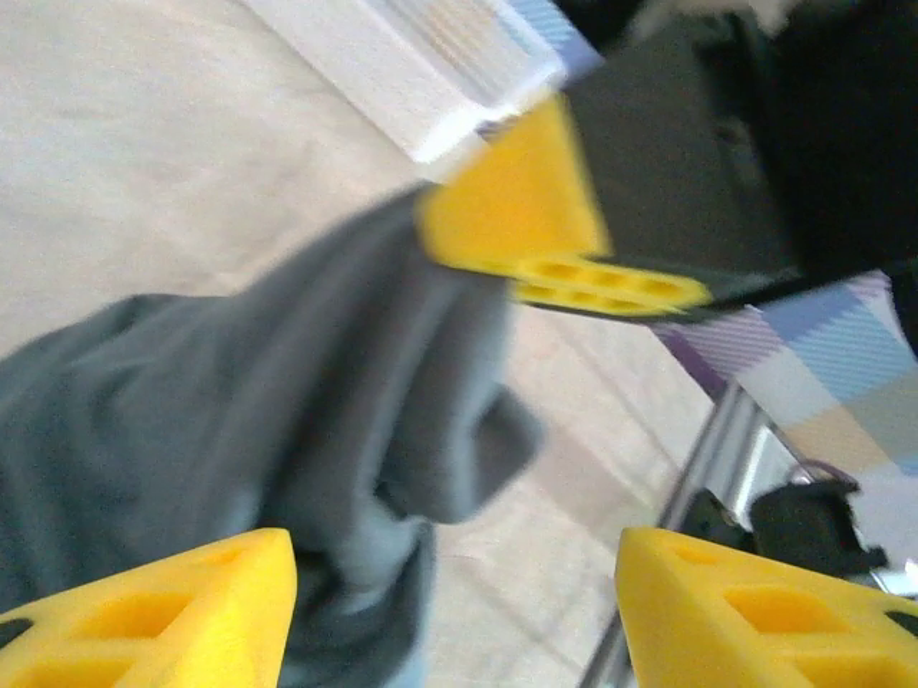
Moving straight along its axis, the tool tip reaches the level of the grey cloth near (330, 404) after 59 millimetres.
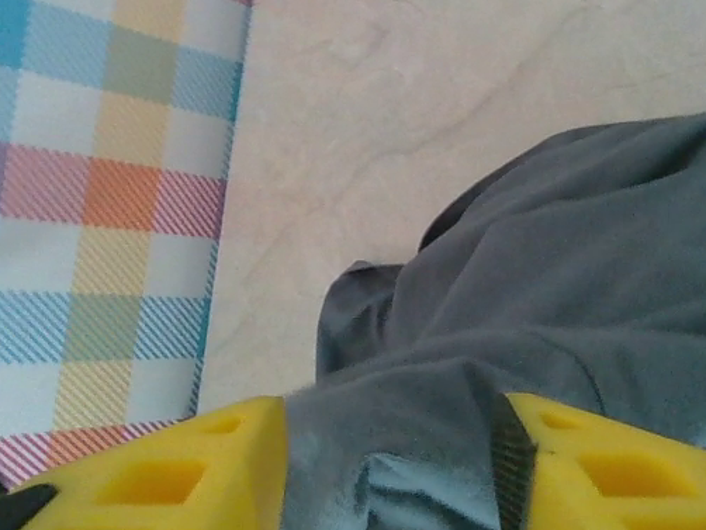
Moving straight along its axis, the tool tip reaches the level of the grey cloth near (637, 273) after 112 millimetres.
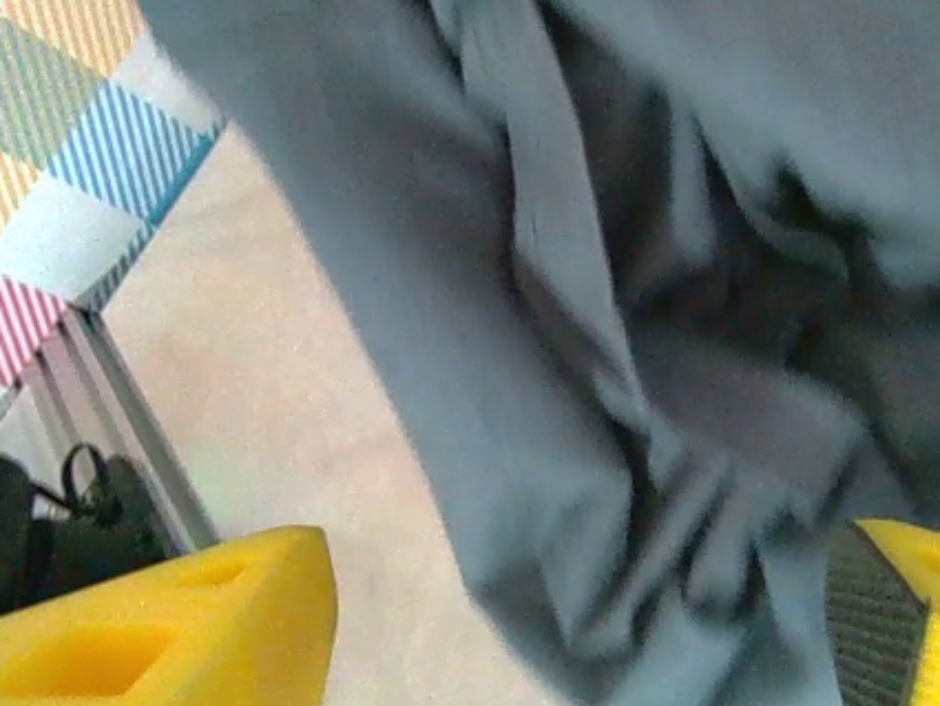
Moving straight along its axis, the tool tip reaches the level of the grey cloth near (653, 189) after 167 millimetres.
